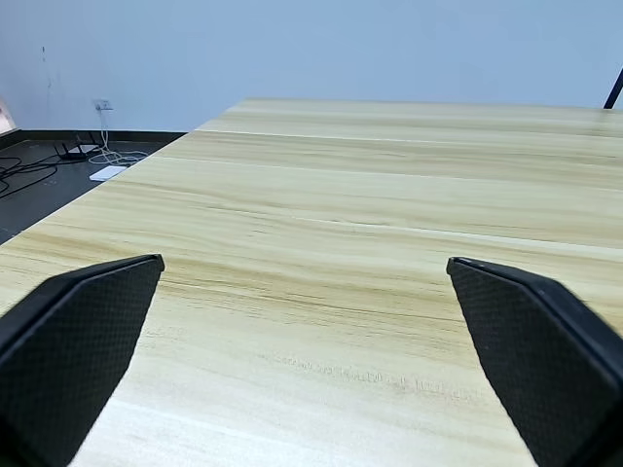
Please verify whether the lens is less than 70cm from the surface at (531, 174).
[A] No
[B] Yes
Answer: B
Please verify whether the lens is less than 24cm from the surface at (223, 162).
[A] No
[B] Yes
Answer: A
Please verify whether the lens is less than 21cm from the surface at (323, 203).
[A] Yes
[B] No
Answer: B
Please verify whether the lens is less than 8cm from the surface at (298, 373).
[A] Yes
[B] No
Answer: B
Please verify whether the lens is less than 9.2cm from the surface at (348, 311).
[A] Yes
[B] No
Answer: B
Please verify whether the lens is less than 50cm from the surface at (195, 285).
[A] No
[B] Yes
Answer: B
